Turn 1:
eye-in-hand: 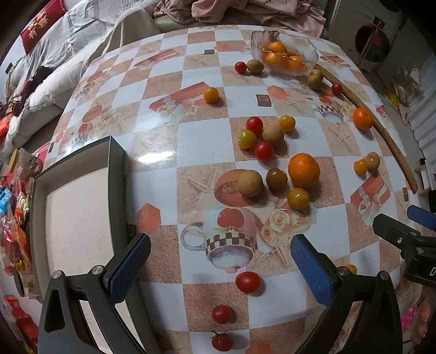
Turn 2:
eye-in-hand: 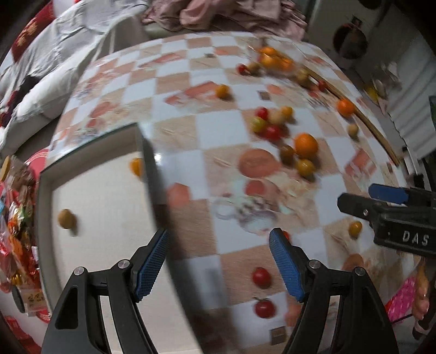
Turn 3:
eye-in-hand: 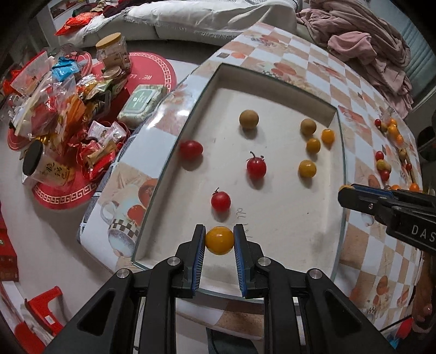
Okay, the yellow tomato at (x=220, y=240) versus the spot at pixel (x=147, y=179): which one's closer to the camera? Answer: the yellow tomato at (x=220, y=240)
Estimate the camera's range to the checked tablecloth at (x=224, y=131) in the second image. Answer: 8.8 inches
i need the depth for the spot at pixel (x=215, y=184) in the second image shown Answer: 7.7 inches
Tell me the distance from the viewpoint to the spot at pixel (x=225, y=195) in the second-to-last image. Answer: 7.6 inches
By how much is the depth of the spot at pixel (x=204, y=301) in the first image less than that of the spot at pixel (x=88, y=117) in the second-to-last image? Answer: 3.5 inches
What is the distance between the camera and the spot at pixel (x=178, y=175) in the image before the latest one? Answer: 7.8 inches
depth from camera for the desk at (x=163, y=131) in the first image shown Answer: 8.0 inches
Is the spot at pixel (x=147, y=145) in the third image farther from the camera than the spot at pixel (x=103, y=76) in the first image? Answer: no
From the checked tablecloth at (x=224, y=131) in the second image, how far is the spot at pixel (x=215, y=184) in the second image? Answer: 3.1 inches
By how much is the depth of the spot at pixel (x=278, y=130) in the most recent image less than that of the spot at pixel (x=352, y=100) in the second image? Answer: 2.2 inches
